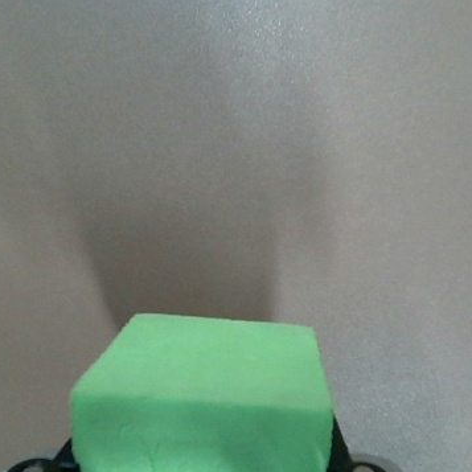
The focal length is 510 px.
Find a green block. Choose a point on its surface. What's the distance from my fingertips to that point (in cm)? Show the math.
Where the fingertips would meet: at (213, 441), depth ≈ 16.4 cm
Green block: at (202, 417), depth ≈ 11.5 cm
Forward = object depth − fingertip depth = 11.5 − 16.4 = -4.9 cm
Right of the fingertips ≈ 0.1 cm
Down from the fingertips ≈ -2.4 cm
Total distance = √(forward² + right² + down²) = √((-4.9)² + 0.1² + (-2.4)²) = 5.5 cm
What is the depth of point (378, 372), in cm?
21.8
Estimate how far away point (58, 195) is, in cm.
21.4
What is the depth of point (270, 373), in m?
0.132
